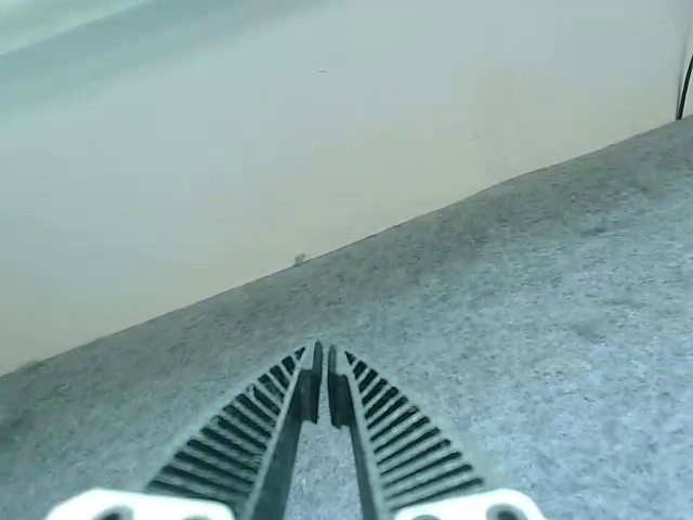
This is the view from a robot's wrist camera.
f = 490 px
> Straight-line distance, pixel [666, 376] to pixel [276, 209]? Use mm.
319 mm
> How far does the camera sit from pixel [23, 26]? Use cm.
31.6 cm
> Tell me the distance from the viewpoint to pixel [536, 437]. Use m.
0.234 m
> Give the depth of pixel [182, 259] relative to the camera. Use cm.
44.4 cm
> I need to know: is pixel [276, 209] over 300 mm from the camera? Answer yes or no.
Yes
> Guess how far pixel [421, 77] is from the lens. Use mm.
415 mm
